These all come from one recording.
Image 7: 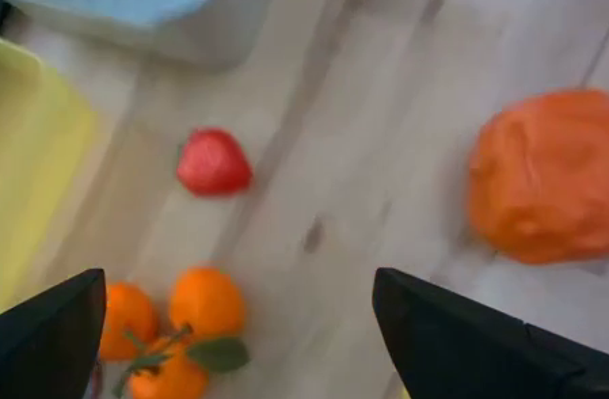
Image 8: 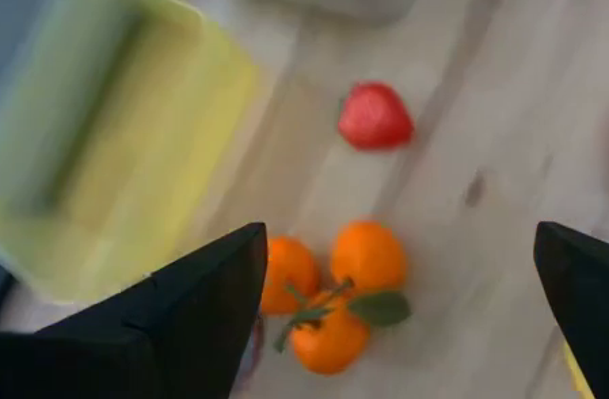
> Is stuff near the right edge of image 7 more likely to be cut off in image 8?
Yes.
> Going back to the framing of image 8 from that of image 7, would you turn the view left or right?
Left.
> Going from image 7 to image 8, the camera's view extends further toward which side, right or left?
Left.
